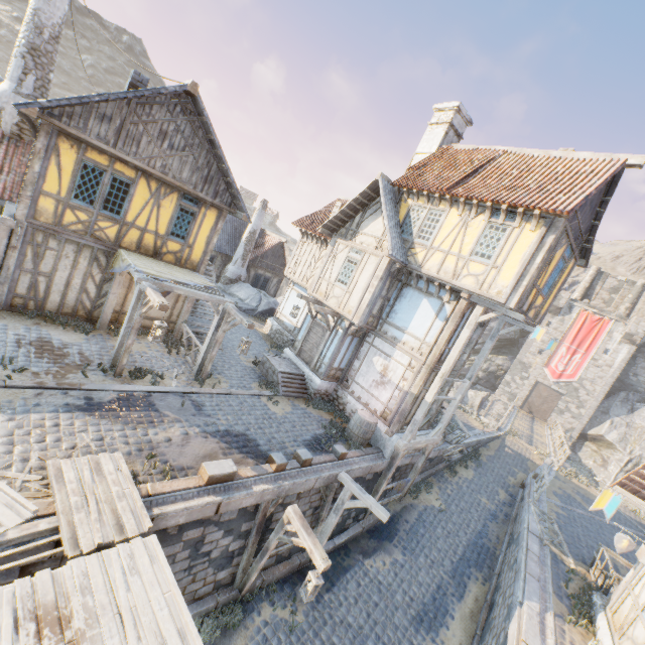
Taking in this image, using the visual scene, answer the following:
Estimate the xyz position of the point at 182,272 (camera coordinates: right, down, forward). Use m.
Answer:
(-5.20, -1.86, 12.01)

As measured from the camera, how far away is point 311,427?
1208 cm

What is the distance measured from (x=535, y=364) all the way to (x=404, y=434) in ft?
115

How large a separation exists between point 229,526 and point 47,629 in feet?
14.0

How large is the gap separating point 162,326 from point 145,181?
19.5ft

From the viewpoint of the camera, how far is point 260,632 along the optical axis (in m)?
8.13

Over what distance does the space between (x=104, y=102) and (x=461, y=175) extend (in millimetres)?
12134

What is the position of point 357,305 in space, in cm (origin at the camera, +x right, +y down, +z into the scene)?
(146, -70, 1355)

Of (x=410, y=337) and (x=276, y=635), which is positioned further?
(x=410, y=337)

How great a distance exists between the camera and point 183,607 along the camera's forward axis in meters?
4.74

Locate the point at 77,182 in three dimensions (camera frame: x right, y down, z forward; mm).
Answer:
(-7633, -4342, 10031)

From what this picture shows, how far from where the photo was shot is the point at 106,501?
5707mm

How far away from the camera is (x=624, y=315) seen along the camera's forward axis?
38.5 meters

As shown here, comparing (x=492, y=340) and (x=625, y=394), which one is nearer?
(x=492, y=340)

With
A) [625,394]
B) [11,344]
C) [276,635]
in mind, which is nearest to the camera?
[276,635]

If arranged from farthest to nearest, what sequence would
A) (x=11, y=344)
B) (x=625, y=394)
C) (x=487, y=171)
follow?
1. (x=625, y=394)
2. (x=487, y=171)
3. (x=11, y=344)

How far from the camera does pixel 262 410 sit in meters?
11.6

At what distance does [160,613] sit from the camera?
4.57 meters

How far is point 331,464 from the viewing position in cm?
1027

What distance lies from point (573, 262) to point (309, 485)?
12.5 m

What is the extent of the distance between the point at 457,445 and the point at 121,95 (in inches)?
741

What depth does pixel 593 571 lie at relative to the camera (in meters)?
11.0

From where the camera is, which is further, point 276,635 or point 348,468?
point 348,468
